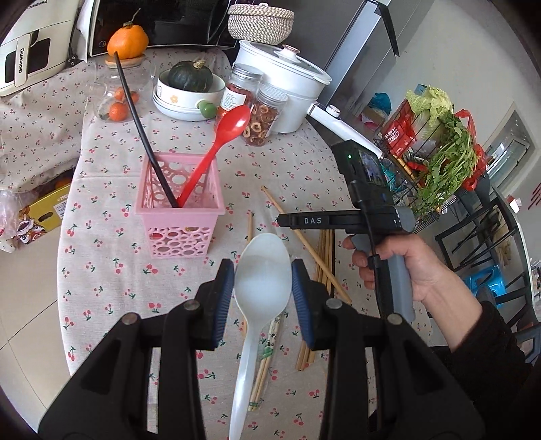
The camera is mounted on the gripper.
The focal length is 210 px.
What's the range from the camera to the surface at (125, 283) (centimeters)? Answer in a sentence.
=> From where the picture was taken, the surface at (125, 283) is about 18.7 cm away.
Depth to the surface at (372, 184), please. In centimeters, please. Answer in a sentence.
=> The depth of the surface at (372, 184) is 18.7 cm.
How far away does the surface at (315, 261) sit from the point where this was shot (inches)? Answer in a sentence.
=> The surface at (315, 261) appears at a camera distance of 12.0 in.
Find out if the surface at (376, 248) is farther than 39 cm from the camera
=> Nope.
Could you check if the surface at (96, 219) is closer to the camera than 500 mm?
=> Yep.
